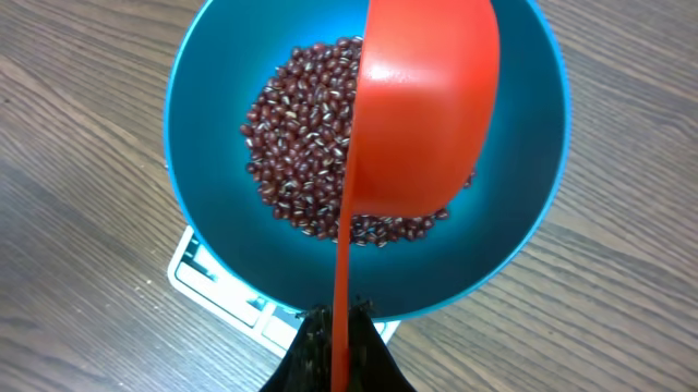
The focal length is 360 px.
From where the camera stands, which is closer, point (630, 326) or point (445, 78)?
point (445, 78)

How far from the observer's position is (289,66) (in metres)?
0.20

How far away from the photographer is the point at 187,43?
0.499 feet

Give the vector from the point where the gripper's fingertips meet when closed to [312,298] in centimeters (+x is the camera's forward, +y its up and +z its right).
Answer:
(6.0, -1.1, -1.4)

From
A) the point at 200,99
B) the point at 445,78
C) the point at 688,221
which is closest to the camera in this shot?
the point at 445,78

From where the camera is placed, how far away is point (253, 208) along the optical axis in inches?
7.59

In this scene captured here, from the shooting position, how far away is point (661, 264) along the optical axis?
223 mm

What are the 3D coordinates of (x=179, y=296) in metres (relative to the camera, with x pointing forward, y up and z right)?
(0.259, -0.076, -0.123)

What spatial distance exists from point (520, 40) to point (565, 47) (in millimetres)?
119

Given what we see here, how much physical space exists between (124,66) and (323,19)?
6.92 inches

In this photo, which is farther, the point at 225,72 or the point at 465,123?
the point at 225,72

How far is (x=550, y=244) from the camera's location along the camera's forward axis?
23.1 cm

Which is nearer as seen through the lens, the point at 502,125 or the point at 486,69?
the point at 486,69

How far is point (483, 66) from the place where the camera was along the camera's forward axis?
0.09 meters

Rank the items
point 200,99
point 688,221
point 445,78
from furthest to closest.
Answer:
point 688,221
point 200,99
point 445,78

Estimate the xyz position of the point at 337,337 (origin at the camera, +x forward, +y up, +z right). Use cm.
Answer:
(6.8, -2.8, -0.2)

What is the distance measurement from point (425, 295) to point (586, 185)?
155 millimetres

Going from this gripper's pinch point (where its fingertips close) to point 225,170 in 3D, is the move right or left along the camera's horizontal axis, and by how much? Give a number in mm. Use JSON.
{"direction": "left", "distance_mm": 63}

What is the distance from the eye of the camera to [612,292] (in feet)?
0.74

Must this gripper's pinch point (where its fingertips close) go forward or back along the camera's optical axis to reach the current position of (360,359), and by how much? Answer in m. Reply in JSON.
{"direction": "back", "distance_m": 0.031}

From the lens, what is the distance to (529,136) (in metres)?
0.15

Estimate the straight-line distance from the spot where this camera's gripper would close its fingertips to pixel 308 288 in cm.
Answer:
7.1

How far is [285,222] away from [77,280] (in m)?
0.19

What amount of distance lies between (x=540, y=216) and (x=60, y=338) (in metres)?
0.34

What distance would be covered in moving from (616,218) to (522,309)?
0.09 meters

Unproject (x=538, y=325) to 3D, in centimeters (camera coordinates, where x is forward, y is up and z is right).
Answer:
(23.1, -8.6, 12.6)

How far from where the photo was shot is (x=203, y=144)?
0.17m
